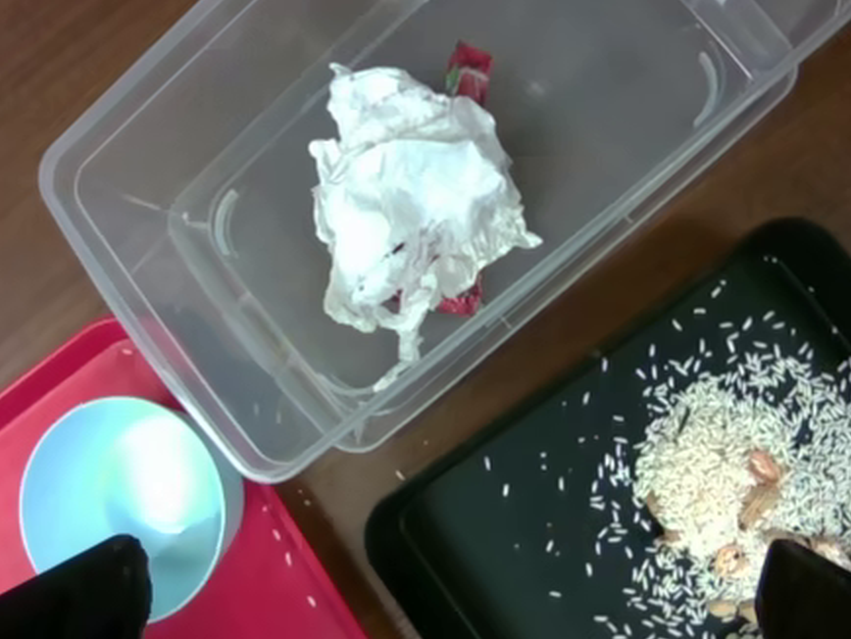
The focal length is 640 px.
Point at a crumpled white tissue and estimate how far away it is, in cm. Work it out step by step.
Location: (410, 200)
Edges: (322, 241), (509, 166)
Apparent span = √((509 - 322)² + (241 - 166)²) = 201 px
Physical span ≈ 10.2 cm
Depth = focal length · physical span / apparent span = 640 · 10.2 / 201 = 32.5 cm
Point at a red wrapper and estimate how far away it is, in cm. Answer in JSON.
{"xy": [469, 67], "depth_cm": 32.1}
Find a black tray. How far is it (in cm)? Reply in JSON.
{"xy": [479, 553], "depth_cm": 34.9}
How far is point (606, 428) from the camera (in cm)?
33.9
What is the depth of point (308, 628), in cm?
36.0
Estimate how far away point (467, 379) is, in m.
0.35
